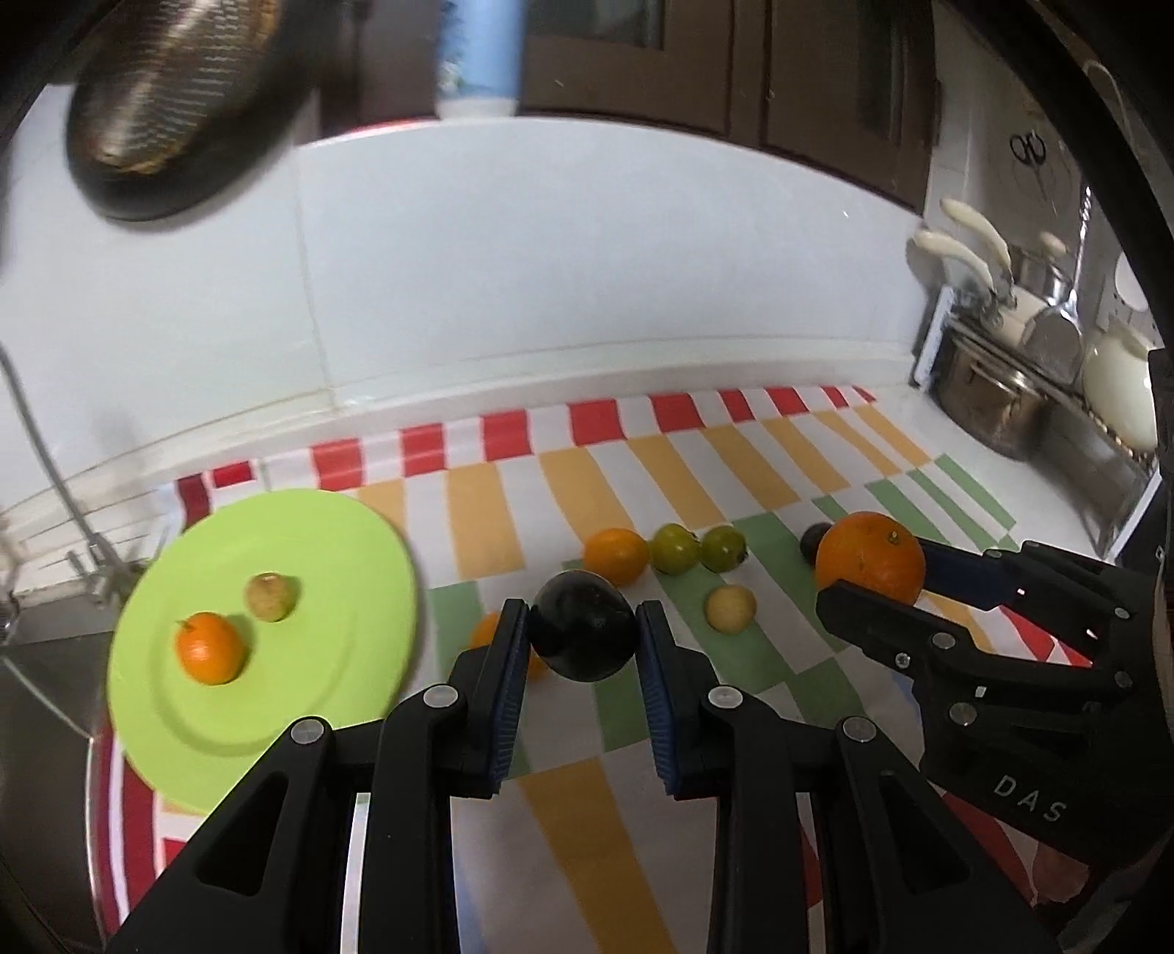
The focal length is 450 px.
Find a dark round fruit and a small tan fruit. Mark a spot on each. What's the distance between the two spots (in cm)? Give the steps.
Dark round fruit: at (580, 627), depth ~ 10.7 cm
Small tan fruit: at (271, 594), depth ~ 20.0 cm
Gap across the image ~ 17.0 cm
Depth gap = 20.0 - 10.7 = 9.3 cm
Straight-line distance = sqrt(gap across the image**2 + depth gap**2) = sqrt(17.0**2 + 9.3**2) = 19.4 cm
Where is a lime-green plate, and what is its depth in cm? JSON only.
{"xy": [336, 657], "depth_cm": 19.7}
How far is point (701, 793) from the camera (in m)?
0.064
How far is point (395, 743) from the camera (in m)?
0.062
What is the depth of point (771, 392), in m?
0.424
